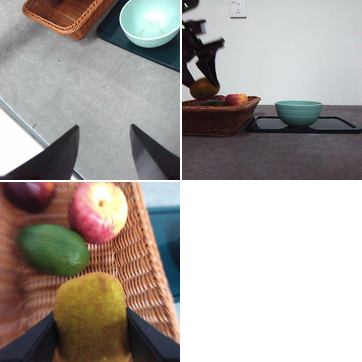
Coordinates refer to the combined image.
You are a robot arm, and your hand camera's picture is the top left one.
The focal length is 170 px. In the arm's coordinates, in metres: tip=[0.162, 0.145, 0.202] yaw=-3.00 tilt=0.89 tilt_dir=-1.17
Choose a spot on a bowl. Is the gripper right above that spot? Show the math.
Bowl: at (153, 20)
Spot straight below the gripper: (136, 157)
Offset right in the image ≈ 0.062 m
Offset up in the image ≈ 0.276 m
Image right, in the arm's axes = (cos(yaw), sin(yaw)) = (cos(-3.00), sin(-3.00)) = (-0.990, -0.141)
Image up, in the arm's axes = (-sin(yaw), cos(yaw)) = (0.141, -0.990)
Move = offset right × image right + offset up × image up = 0.062 × (-0.990, -0.141) + 0.276 × (0.141, -0.990) = (-0.022, -0.282) m
Goal = tip + move = (0.162, 0.145) + (-0.022, -0.282) = (0.140, -0.137) m
Length of the move = √((-0.022)² + (-0.282)²) = 0.283 m
Lined up (within 0.02 m)? 0.283 ≥ 0.02, so no
